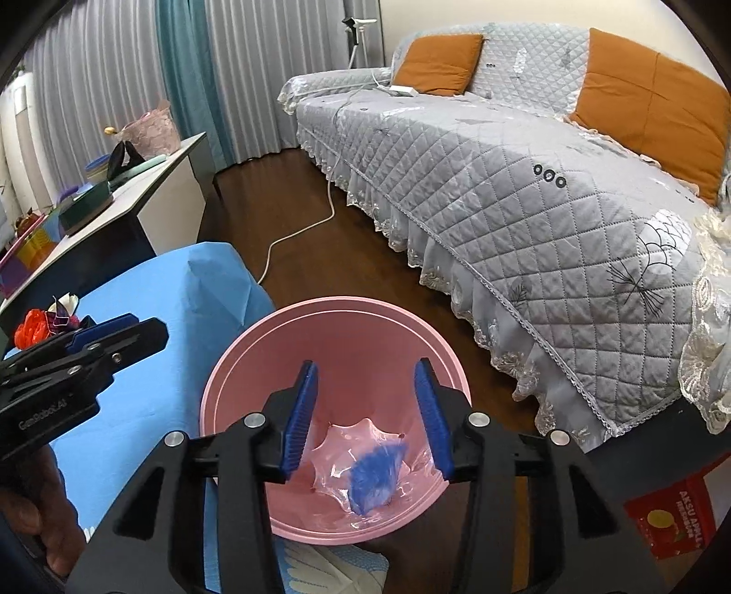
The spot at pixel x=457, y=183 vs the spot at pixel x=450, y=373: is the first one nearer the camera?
Nope.
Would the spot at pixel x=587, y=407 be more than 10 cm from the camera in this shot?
Yep.
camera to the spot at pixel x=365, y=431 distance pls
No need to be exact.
46 cm.
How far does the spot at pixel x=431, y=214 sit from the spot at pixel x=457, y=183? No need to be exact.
11 cm.
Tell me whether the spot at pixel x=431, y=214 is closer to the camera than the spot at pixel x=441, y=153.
Nope.
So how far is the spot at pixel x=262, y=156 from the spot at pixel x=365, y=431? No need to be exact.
221 cm.
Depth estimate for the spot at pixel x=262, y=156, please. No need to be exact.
196 cm.
